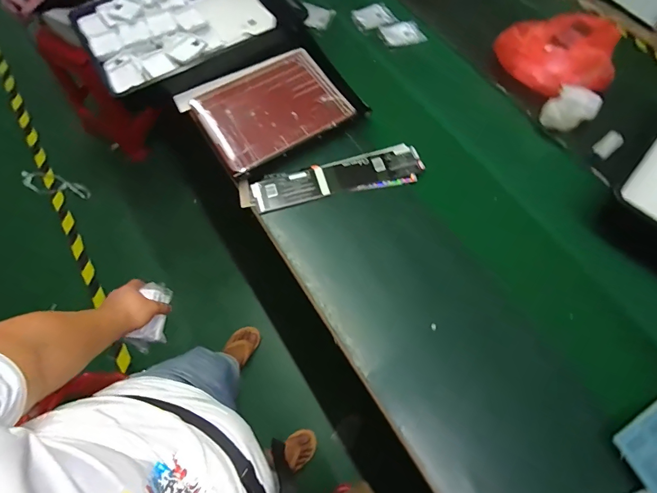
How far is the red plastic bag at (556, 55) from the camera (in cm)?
95.8
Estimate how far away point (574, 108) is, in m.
0.853
